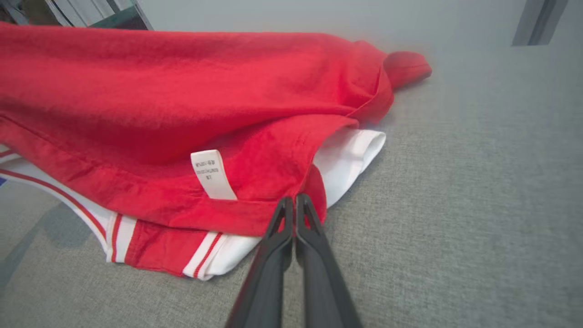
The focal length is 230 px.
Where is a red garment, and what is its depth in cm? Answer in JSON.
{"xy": [122, 99], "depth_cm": 12.9}
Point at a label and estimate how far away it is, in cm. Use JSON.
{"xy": [207, 160], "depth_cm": 12.0}
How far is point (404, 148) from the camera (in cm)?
16.1
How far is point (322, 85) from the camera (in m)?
0.176
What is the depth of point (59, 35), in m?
0.127
